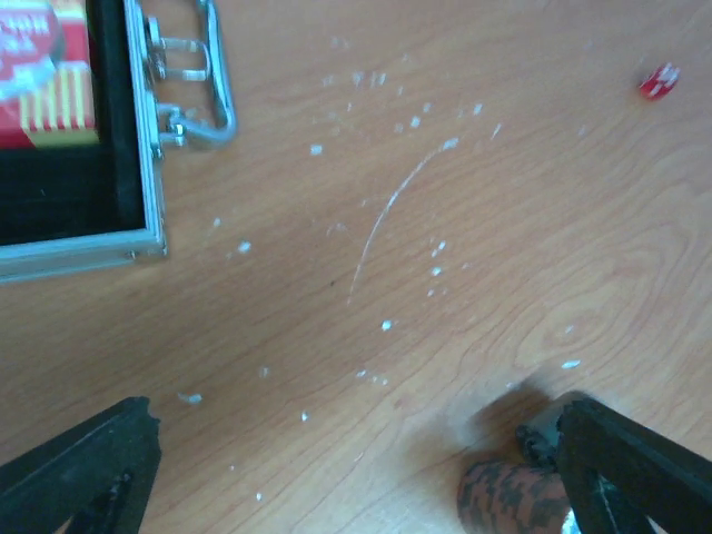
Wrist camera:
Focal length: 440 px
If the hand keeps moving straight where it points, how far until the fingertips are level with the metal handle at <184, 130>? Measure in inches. In the gripper's forward direction, the gap from the tips to the metal handle at <184, 130> measures 5in.
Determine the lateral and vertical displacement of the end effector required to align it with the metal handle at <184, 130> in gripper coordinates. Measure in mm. The in-plane displacement from the gripper axis to the metal handle at <184, 130> amounts to 80mm left and 46mm up.
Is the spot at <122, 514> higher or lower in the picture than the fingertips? The spot at <122, 514> is lower in the picture.
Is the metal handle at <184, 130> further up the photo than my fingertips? Yes.
